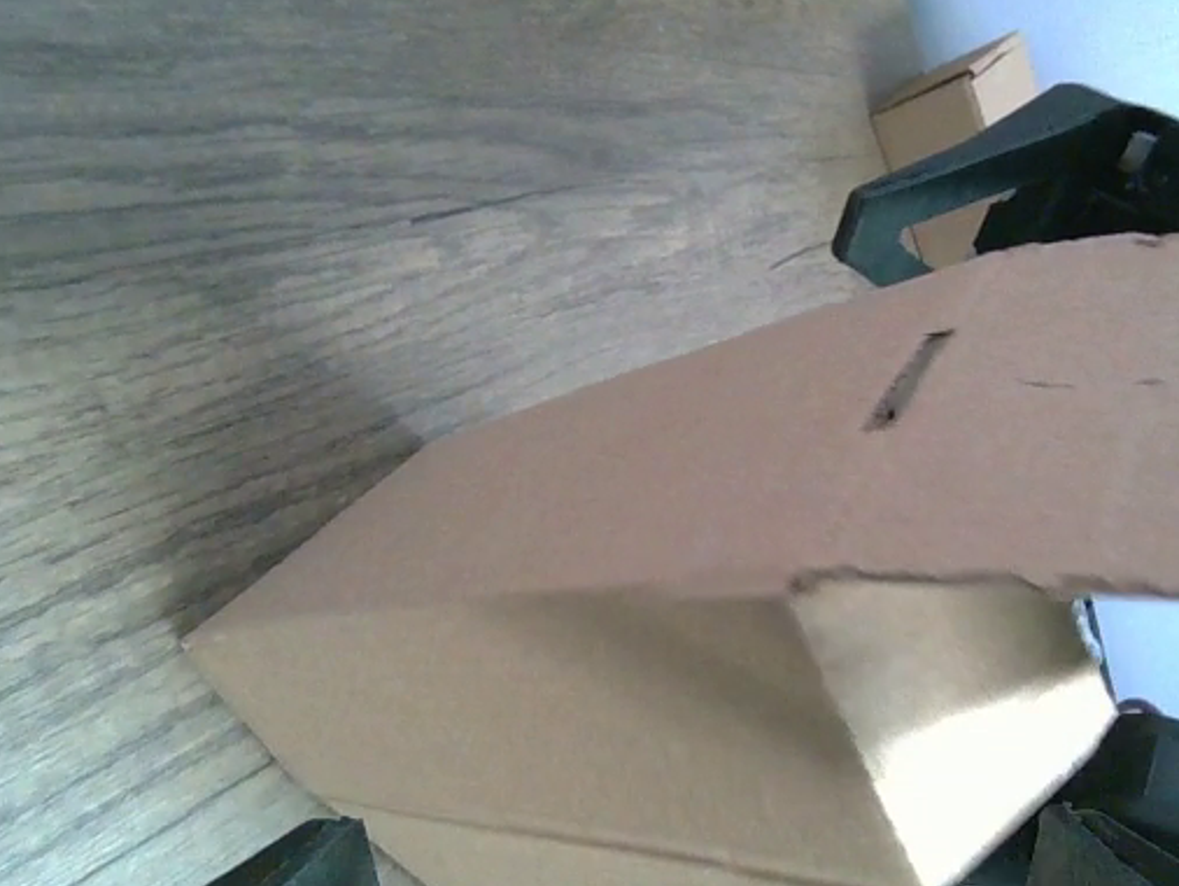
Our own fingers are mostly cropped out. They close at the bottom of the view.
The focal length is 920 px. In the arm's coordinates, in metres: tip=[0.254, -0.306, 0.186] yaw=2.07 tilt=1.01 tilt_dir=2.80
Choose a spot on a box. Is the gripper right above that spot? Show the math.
Box: pixel (693, 661)
Going straight down, the gripper lands at: (126, 775)
Error right in the image ≈ 0.006 m
Error up in the image ≈ 0.021 m
Image right, in the arm's axes = (cos(yaw), sin(yaw)) = (cos(2.07), sin(2.07)) = (-0.479, 0.878)
Image up, in the arm's axes = (-sin(yaw), cos(yaw)) = (-0.878, -0.479)
Move = error right × image right + error up × image up = 0.006 × (-0.479, 0.878) + 0.021 × (-0.878, -0.479) = (-0.021, -0.005) m
Goal = tip + move = (0.254, -0.306) + (-0.021, -0.005) = (0.233, -0.311) m
Distance to move = √((-0.021)² + (-0.005)²) = 0.022 m
Lined up (within 0.02 m)? 0.022 ≥ 0.02, so no
